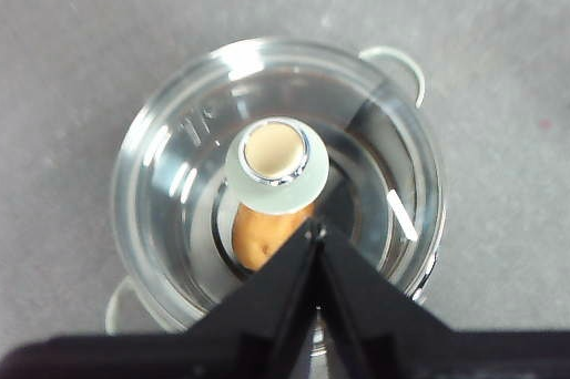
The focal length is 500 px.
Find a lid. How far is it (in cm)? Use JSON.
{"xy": [368, 196], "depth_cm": 46.4}
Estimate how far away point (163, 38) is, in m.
0.577
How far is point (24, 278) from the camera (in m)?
0.477
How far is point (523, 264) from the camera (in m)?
0.483
